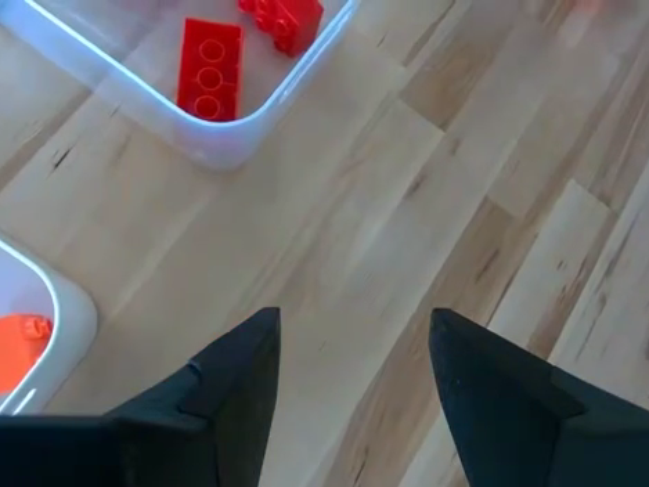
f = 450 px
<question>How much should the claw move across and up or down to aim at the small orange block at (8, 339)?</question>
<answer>0.142 metres left and 0.043 metres down</answer>
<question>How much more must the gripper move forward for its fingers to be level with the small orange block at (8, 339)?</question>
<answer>0.067 metres</answer>
